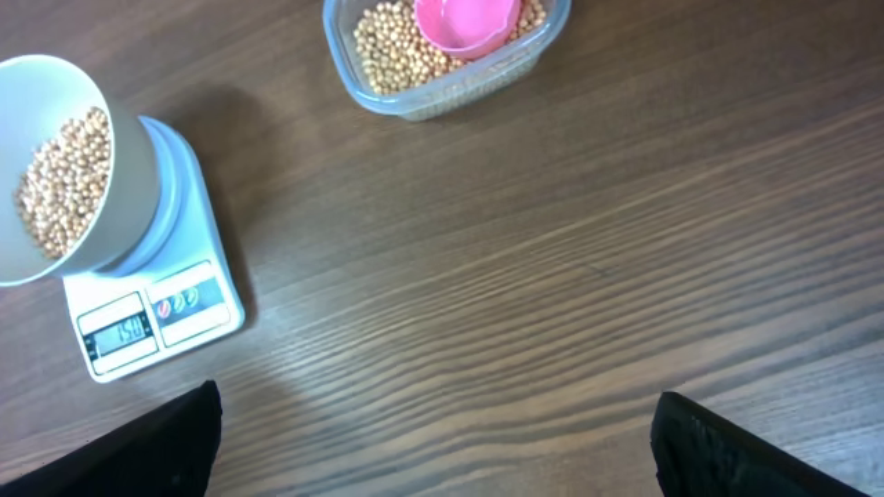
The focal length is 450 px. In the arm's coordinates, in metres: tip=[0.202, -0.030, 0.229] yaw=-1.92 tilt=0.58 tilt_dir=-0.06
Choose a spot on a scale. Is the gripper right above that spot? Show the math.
Scale: pixel (155, 304)
Spot straight below the gripper: (498, 336)
Offset right in the picture ≈ -0.285 m
Offset up in the picture ≈ 0.021 m
Picture right, in the arm's axes = (cos(yaw), sin(yaw)) = (cos(-1.92), sin(-1.92)) = (-0.342, -0.940)
Picture up, in the arm's axes = (-sin(yaw), cos(yaw)) = (0.940, -0.342)
Move = offset right × picture right + offset up × picture up = -0.285 × (-0.342, -0.940) + 0.021 × (0.940, -0.342) = (0.117, 0.261) m
Target = tip + move = (0.202, -0.030) + (0.117, 0.261) = (0.319, 0.231) m
Distance to move = √(0.117² + 0.261²) = 0.286 m
Lined up (within 0.02 m)? 0.286 ≥ 0.02, so no
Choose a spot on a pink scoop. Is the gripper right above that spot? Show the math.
Pink scoop: pixel (467, 26)
Spot straight below the gripper: (498, 336)
Offset right in the picture ≈ -0.019 m
Offset up in the picture ≈ 0.225 m
Picture right, in the arm's axes = (cos(yaw), sin(yaw)) = (cos(-1.92), sin(-1.92)) = (-0.342, -0.940)
Picture up, in the arm's axes = (-sin(yaw), cos(yaw)) = (0.940, -0.342)
Move = offset right × picture right + offset up × picture up = -0.019 × (-0.342, -0.940) + 0.225 × (0.940, -0.342) = (0.218, -0.059) m
Target = tip + move = (0.202, -0.030) + (0.218, -0.059) = (0.420, -0.089) m
Distance to move = √(0.218² + (-0.059)²) = 0.226 m
Lined up (within 0.02 m)? 0.226 ≥ 0.02, so no
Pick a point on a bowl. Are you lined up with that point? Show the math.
Bowl: pixel (50, 91)
Spot straight below the gripper: (498, 336)
Offset right in the picture ≈ -0.349 m
Offset up in the picture ≈ 0.188 m
Picture right, in the arm's axes = (cos(yaw), sin(yaw)) = (cos(-1.92), sin(-1.92)) = (-0.342, -0.940)
Picture up, in the arm's axes = (-sin(yaw), cos(yaw)) = (0.940, -0.342)
Move = offset right × picture right + offset up × picture up = -0.349 × (-0.342, -0.940) + 0.188 × (0.940, -0.342) = (0.296, 0.264) m
Target = tip + move = (0.202, -0.030) + (0.296, 0.264) = (0.498, 0.234) m
Distance to move = √(0.296² + 0.264²) = 0.397 m
Lined up (within 0.02 m)? 0.397 ≥ 0.02, so no
